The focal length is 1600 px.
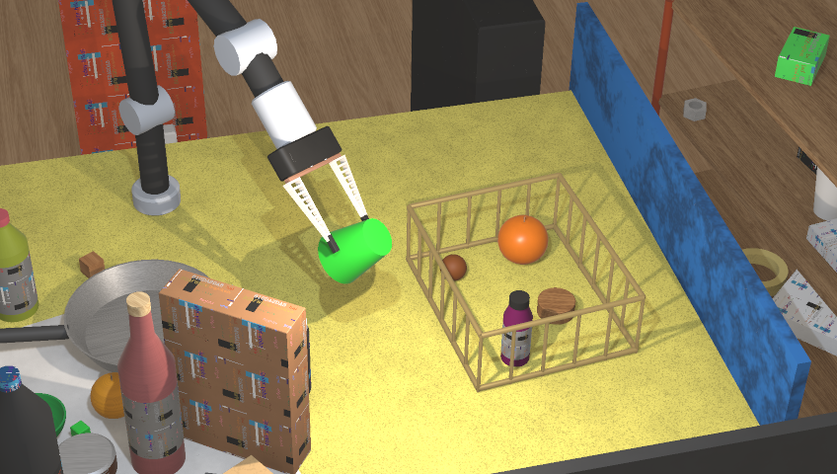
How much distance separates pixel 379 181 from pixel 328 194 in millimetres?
94

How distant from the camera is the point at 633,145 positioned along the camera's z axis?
2.683m

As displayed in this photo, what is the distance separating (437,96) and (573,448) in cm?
143.7

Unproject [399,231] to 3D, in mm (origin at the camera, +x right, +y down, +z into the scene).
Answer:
(-32, -9, 2649)

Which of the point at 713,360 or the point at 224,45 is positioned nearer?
the point at 224,45

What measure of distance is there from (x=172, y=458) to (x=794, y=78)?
1.172 meters

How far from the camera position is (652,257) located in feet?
8.561

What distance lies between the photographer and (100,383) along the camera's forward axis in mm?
2285

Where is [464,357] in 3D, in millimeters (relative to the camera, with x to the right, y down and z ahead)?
(68, 180, 2391)

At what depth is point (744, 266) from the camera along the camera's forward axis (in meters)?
2.319

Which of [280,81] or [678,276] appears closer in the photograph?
[280,81]

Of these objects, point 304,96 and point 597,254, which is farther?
point 304,96

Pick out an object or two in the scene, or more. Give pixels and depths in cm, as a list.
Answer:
- box [239, 369]: 214.2 cm
- block [91, 264]: 253.1 cm

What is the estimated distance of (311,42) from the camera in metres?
4.554

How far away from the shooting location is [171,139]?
382.2 centimetres

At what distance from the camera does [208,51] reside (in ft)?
14.799

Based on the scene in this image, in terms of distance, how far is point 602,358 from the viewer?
95.07 inches

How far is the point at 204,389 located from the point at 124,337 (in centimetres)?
29.1
